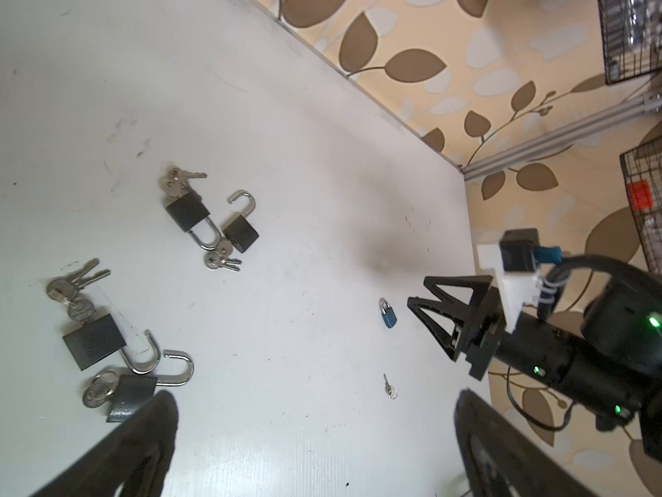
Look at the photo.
Measured in 3D, the distance from pixel column 531, row 374 to pixel column 42, row 408 is 42.3 cm.
From the lens, pixel column 489, row 210 is about 84.3 cm away.
As far as I can tell, pixel column 42, row 408 is 18.9 cm from the camera.
Pixel column 531, row 374 has a depth from the camera of 29.0 cm.
